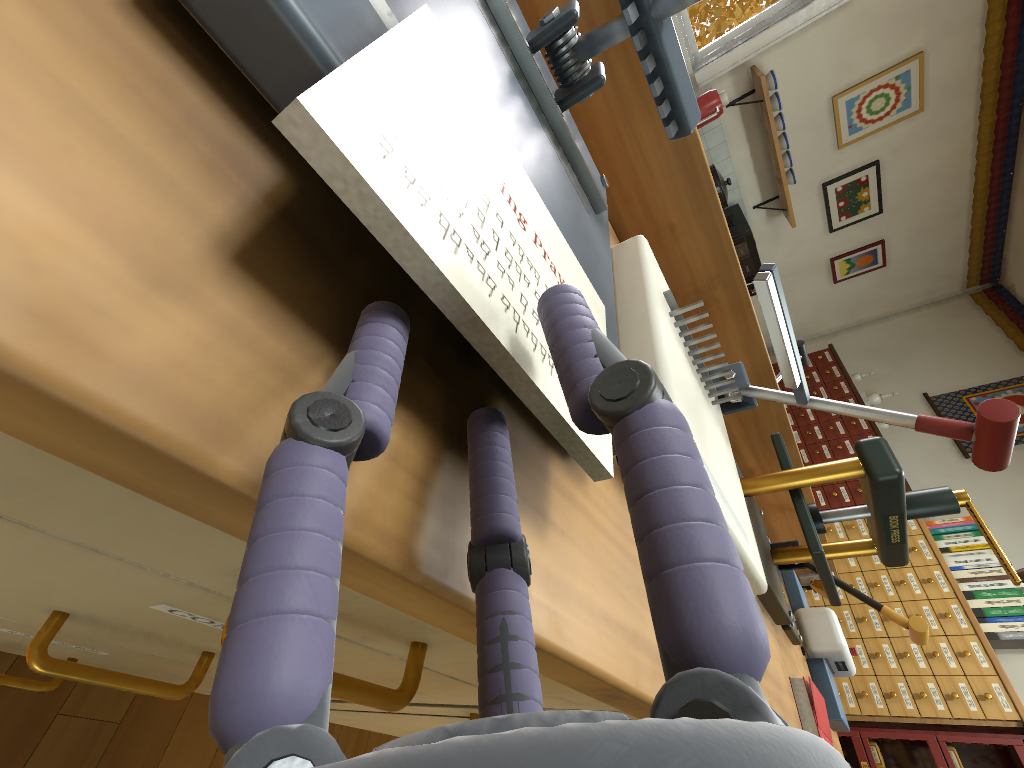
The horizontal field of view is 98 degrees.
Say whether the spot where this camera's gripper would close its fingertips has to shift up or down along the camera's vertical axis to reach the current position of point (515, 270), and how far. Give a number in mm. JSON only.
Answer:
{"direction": "up", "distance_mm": 36}

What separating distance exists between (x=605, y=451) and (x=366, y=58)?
142 millimetres

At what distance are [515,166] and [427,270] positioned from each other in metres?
0.098

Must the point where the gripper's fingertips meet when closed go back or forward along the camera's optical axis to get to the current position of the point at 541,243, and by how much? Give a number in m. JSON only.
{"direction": "forward", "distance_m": 0.053}

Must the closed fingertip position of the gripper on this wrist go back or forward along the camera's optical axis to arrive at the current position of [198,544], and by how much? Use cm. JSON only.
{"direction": "forward", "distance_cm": 4.8}

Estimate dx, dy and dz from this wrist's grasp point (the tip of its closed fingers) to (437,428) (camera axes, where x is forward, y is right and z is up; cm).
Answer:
(2.2, -1.6, -1.7)

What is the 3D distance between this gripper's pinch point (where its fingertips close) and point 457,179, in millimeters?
59

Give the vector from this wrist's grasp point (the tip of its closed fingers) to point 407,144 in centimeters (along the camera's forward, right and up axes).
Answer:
(-1.5, -1.8, 5.9)

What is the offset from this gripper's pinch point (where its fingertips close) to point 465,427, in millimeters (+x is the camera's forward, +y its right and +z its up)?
(36, -8, -18)

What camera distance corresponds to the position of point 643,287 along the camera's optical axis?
0.384 metres

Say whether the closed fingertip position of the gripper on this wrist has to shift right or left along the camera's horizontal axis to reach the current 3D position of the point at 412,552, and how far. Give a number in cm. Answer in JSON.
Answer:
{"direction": "left", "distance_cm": 1.9}

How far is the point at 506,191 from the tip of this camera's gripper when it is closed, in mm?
79

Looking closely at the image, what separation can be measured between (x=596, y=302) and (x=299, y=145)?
0.163 m

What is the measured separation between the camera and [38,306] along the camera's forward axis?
74mm

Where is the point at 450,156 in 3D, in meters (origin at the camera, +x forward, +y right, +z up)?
(0.135, -0.018, 0.068)

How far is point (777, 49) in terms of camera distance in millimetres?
2240

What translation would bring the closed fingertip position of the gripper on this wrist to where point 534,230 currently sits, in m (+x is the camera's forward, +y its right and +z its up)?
(0.051, 0.018, 0.059)

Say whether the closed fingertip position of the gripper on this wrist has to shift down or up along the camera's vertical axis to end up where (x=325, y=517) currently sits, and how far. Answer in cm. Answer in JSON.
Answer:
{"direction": "down", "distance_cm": 2.3}

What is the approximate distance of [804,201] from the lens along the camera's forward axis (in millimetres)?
2768

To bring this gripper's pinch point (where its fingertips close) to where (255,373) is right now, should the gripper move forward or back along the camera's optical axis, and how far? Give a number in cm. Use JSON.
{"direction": "back", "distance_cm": 2.7}
